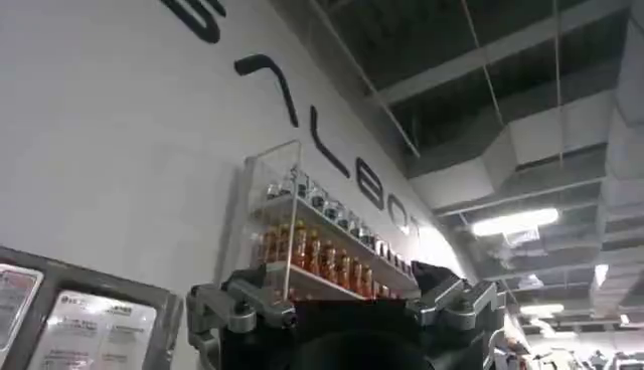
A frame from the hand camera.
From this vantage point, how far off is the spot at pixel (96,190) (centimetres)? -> 36 cm
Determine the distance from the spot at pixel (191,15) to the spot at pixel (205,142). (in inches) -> 9 in
